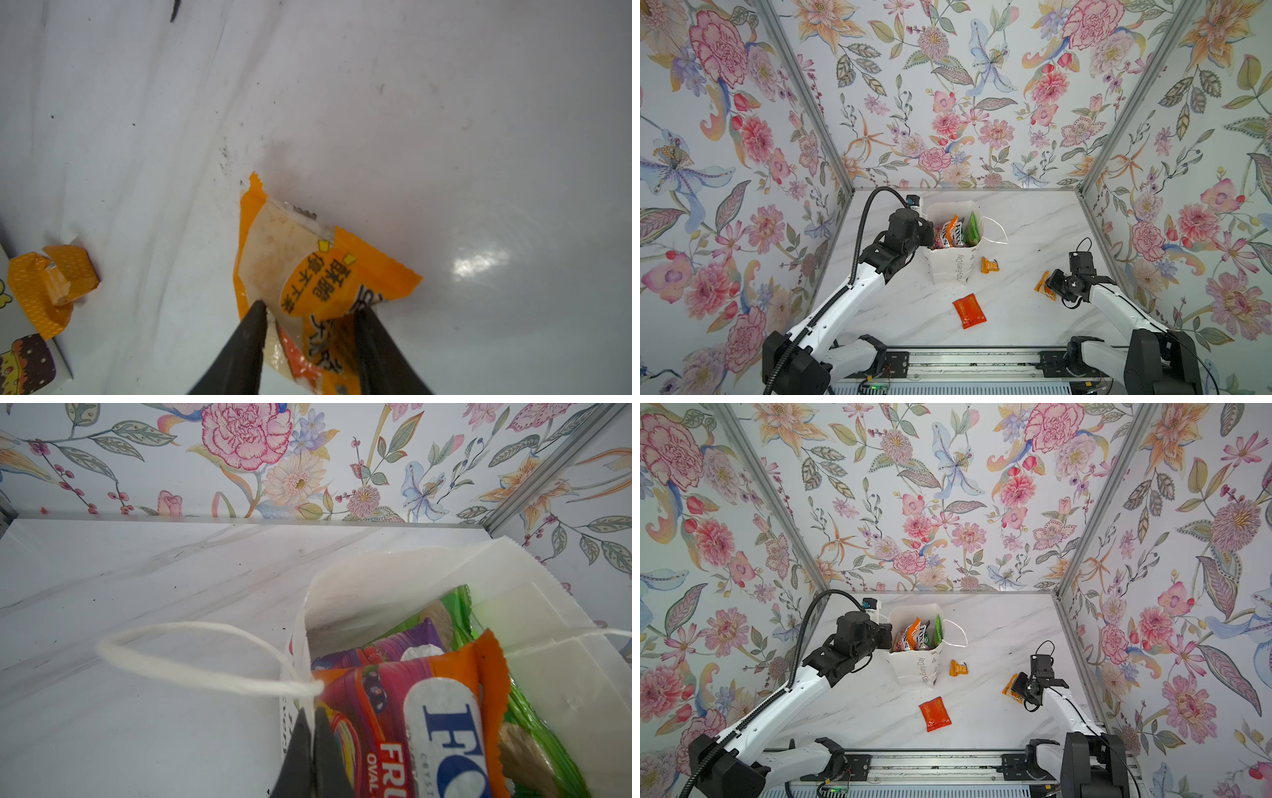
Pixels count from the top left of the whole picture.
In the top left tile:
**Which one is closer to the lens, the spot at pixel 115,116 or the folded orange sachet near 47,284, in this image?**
The spot at pixel 115,116, I think.

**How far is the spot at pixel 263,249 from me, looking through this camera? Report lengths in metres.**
It's about 0.089 metres away.

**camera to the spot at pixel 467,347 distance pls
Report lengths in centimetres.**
It's 9.2 centimetres away.

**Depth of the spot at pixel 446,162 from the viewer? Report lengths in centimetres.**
That's 8.5 centimetres.

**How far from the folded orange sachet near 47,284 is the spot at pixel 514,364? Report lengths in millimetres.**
About 311 millimetres, straight-line.

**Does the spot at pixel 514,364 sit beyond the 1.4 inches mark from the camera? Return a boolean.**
True

